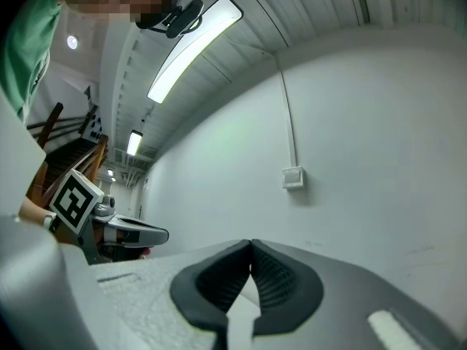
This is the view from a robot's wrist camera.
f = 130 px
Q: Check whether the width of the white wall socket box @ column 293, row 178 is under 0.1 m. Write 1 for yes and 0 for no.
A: 1
